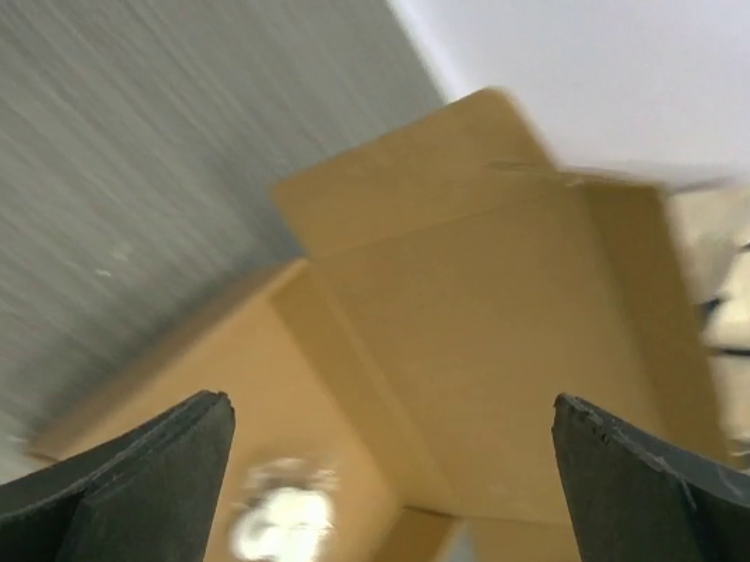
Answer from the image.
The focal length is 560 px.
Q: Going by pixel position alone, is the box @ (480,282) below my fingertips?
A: no
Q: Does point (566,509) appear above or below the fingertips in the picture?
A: below
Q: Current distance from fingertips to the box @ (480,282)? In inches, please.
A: 7.0 inches
